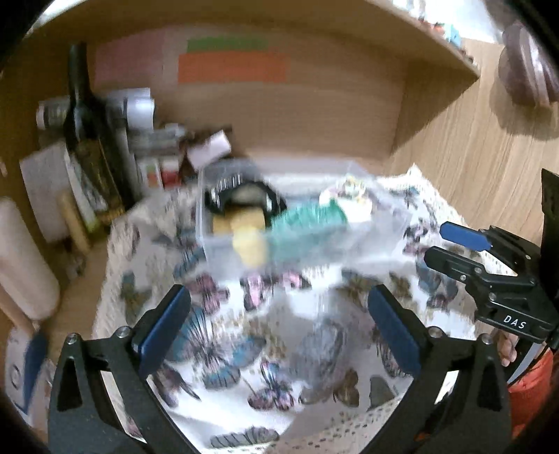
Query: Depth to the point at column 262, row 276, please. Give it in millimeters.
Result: Approximately 240 mm
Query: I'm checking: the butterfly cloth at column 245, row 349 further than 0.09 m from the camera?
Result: Yes
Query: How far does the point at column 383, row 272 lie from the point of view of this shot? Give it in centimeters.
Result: Approximately 26.0 cm
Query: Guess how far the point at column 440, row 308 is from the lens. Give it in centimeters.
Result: Approximately 20.0 cm
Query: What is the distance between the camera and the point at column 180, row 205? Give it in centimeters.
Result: Approximately 28.5 cm
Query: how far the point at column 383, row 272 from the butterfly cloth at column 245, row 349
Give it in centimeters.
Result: Approximately 20.0 cm
